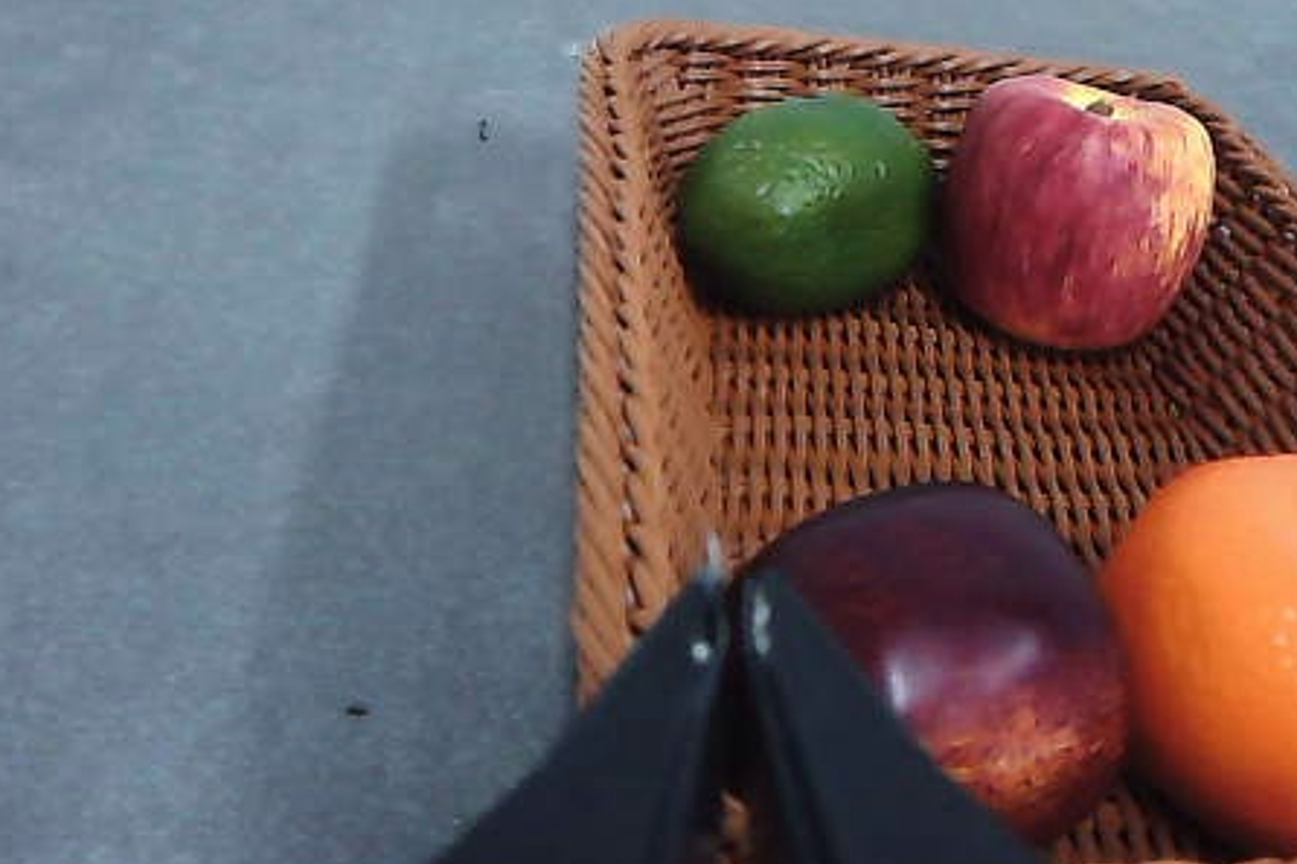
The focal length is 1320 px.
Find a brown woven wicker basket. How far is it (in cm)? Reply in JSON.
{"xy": [725, 423], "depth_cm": 32.4}
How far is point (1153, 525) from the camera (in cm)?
24.3
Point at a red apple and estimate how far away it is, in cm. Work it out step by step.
Pixel: (1080, 184)
Endpoints: (946, 186), (1198, 246)
Size in pixels = sqrt((1198 - 946)^2 + (246 - 186)^2) = 259 px
Physical size: about 6.7 cm
Distance from the camera = focal length * physical size / size in pixels = 1320 * 6.7 / 259 = 34.1 cm
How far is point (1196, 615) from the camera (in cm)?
22.1
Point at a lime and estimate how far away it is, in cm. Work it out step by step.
Pixel: (809, 190)
Endpoints: (681, 203), (929, 203)
Size in pixels = 929 - 681 = 248 px
Physical size: about 6.8 cm
Distance from the camera = focal length * physical size / size in pixels = 1320 * 6.8 / 248 = 36.2 cm
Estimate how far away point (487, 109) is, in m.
0.48
